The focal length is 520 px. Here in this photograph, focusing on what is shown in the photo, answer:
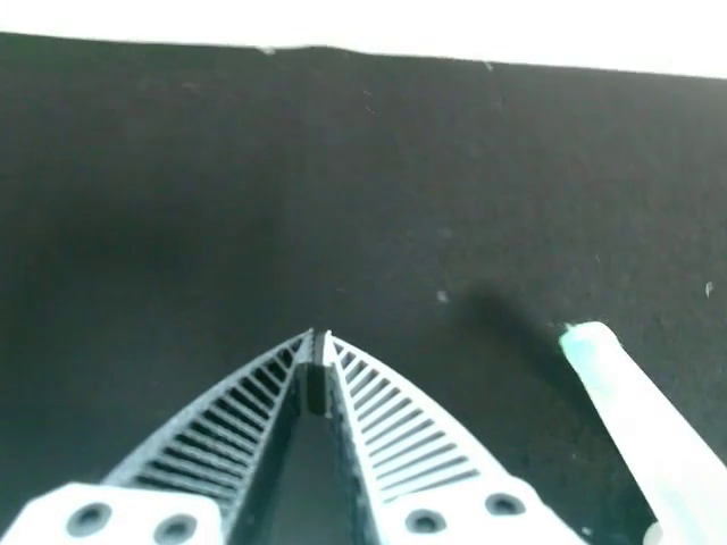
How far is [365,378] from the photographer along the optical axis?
11.2 cm

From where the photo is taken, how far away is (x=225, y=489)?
84mm

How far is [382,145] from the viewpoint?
0.35 metres

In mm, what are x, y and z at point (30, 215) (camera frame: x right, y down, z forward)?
(-210, -33, 338)

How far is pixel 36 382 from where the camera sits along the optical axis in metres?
0.31

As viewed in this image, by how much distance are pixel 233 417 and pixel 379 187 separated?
0.26 meters

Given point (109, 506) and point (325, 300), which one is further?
point (325, 300)

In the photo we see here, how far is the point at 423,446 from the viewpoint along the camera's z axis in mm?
92

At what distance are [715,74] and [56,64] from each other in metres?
0.46

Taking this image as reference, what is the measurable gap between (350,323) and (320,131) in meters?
0.13

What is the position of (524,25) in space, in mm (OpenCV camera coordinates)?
(122, -170, 367)

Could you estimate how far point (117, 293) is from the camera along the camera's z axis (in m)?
0.33

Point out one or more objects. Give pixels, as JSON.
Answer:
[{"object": "pale teal-tipped bar", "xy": [625, 410]}]

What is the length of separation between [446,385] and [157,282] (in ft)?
0.62

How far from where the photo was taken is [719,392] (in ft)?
1.00

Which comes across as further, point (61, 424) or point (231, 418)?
point (61, 424)

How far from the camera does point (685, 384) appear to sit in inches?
12.10

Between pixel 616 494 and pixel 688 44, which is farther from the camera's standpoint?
pixel 688 44
